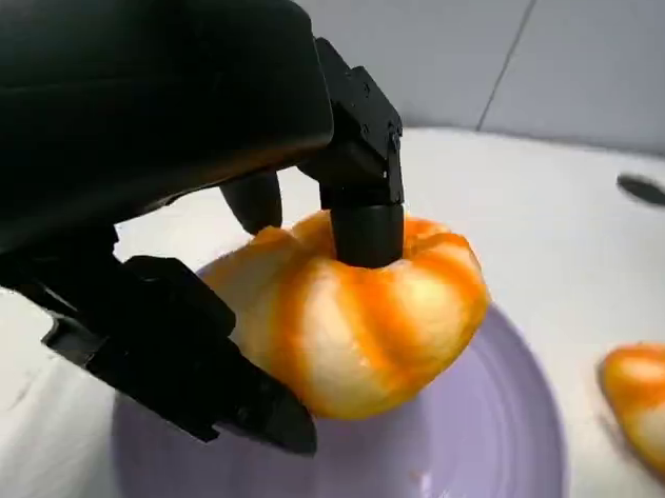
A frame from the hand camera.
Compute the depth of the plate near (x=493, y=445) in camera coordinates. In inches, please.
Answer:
Roughly 7.6 in from the viewpoint.
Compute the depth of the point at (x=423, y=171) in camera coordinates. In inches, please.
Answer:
Roughly 14.2 in from the viewpoint.
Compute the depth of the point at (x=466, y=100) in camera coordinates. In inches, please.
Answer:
Roughly 15.0 in from the viewpoint.
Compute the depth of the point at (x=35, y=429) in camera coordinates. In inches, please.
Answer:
Roughly 7.2 in from the viewpoint.
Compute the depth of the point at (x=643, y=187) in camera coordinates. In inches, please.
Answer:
Roughly 15.2 in from the viewpoint.
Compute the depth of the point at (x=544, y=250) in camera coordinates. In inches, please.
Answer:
Roughly 12.0 in from the viewpoint.
